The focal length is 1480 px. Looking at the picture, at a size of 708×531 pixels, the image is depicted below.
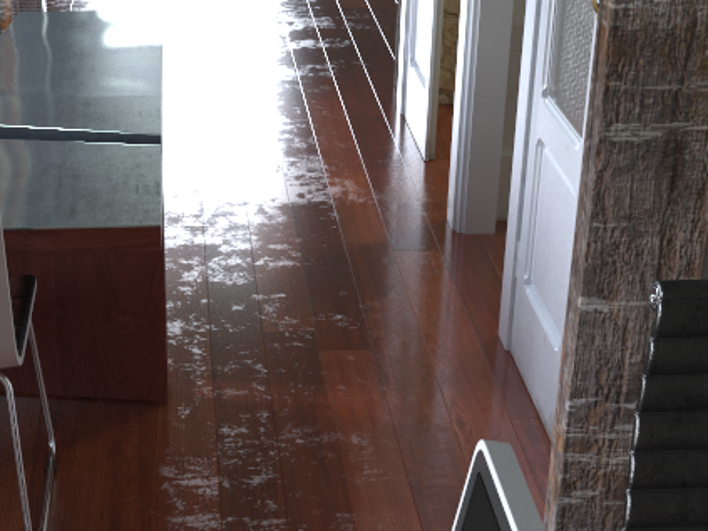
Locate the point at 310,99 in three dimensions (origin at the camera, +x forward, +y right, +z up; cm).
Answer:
(590, -18, 65)

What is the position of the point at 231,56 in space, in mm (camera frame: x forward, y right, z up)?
(6419, -530, 903)

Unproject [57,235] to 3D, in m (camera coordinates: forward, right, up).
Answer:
(2.99, -0.60, 0.06)

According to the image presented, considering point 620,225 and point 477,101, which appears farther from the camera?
point 477,101

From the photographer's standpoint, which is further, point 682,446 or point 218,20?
point 218,20

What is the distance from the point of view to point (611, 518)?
2421 millimetres

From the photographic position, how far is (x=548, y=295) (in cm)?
361

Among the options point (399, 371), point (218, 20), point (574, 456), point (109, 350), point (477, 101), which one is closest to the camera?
point (574, 456)

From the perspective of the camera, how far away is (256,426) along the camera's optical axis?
3.58 m

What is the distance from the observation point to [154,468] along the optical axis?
11.1 ft

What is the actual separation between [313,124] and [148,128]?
211cm

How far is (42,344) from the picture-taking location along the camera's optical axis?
3607mm

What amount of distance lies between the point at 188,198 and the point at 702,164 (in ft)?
9.59

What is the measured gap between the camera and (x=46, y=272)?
11.6ft

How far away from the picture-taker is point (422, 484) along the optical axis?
3.37 metres

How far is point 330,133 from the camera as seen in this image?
18.2 feet

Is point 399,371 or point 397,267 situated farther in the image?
point 397,267

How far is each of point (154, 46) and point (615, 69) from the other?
2299 millimetres

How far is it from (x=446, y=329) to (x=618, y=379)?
1.78m

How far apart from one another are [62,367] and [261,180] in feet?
5.25

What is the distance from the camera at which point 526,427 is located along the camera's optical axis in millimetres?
3617

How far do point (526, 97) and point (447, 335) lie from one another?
0.71 metres

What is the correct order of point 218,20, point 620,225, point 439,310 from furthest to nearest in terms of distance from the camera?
point 218,20 > point 439,310 > point 620,225
